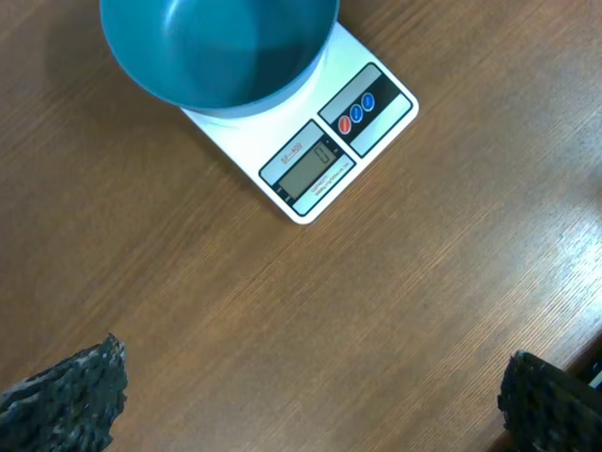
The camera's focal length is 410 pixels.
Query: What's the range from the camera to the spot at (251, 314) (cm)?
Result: 36.5 cm
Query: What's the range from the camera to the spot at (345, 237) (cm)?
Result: 36.5 cm
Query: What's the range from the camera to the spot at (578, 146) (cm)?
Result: 35.8 cm
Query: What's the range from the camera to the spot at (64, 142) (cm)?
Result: 39.2 cm
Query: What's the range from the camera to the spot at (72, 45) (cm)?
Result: 40.1 cm
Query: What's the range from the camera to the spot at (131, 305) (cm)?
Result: 37.3 cm
